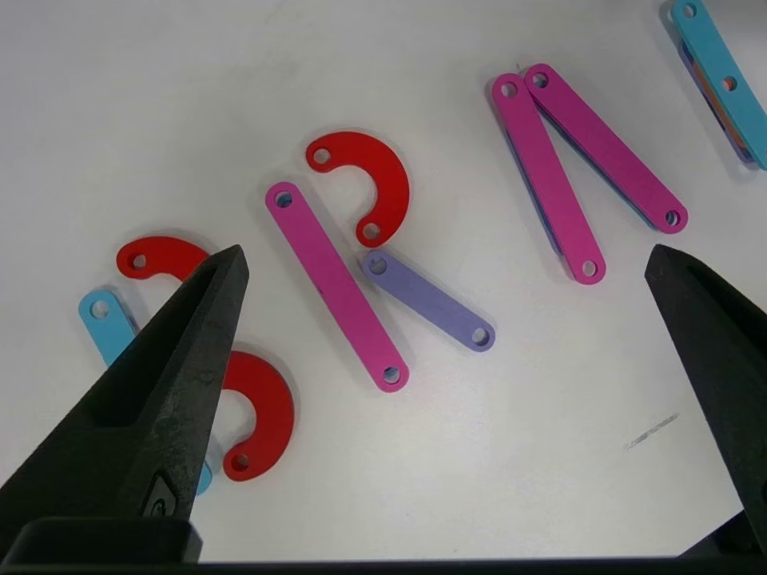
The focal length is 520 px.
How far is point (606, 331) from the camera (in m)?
0.307
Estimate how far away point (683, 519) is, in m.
0.308
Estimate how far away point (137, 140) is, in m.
0.284
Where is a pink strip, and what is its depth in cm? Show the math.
Location: (325, 268)
Edge pixels: (274, 185), (399, 388)
Size in the image = sqrt((399 - 274)^2 + (388 - 185)^2) = 238 px
Physical size: about 13.1 cm
Distance = focal length * physical size / size in the image = 520 * 13.1 / 238 = 28.6 cm
